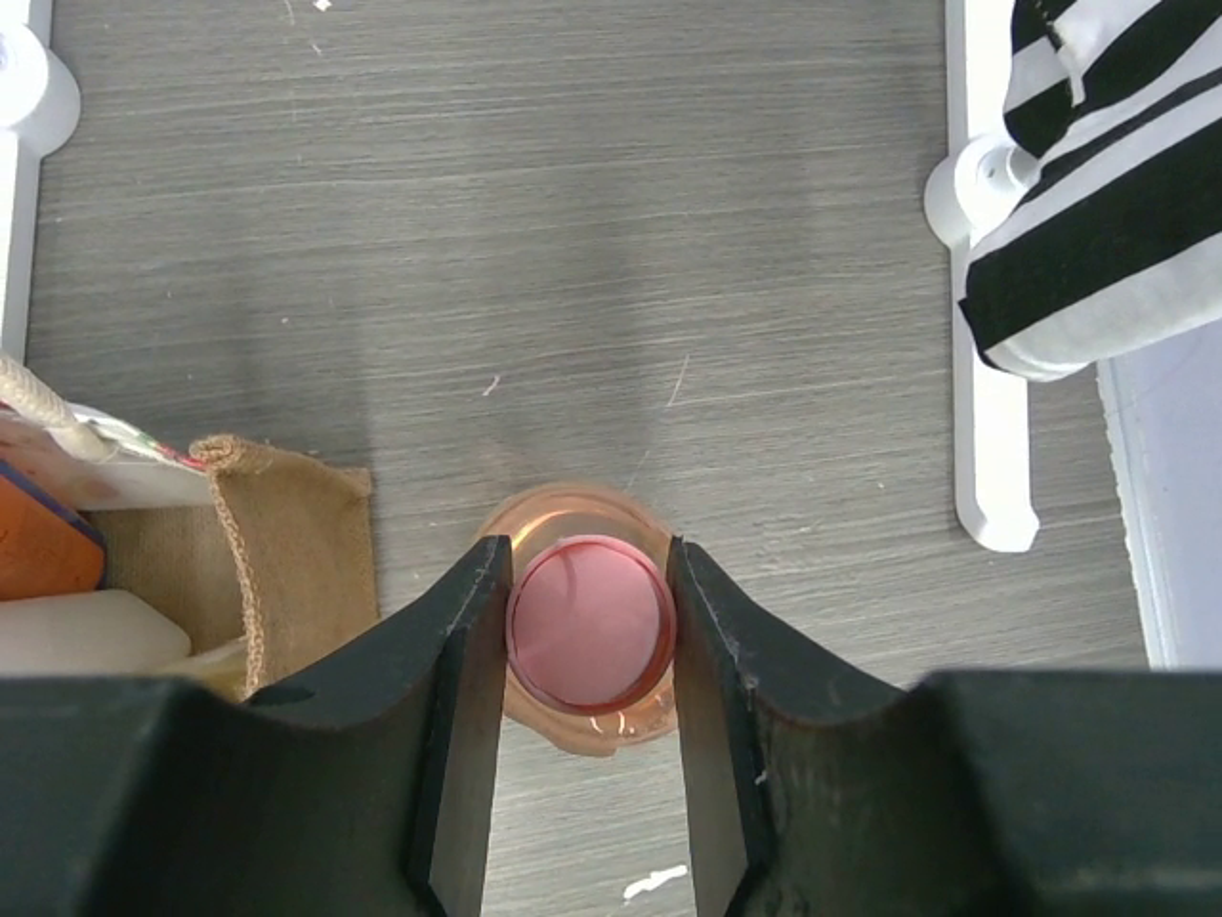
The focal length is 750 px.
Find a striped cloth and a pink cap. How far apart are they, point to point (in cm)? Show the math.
Striped cloth: pixel (1131, 230), depth ≈ 12.6 cm
Pink cap: pixel (592, 602), depth ≈ 12.9 cm
Offset in the image plane ≈ 11.1 cm
Depth offset = 12.9 − 12.6 = 0.3 cm
Straight-line distance = √(offset in the image plane² + depth offset²) = √(11.1² + 0.3²) = 11.1 cm
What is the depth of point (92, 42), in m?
0.353
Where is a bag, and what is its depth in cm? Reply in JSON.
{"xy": [243, 539], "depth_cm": 19.8}
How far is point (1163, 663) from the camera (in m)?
0.395
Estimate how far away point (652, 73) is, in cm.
38.9
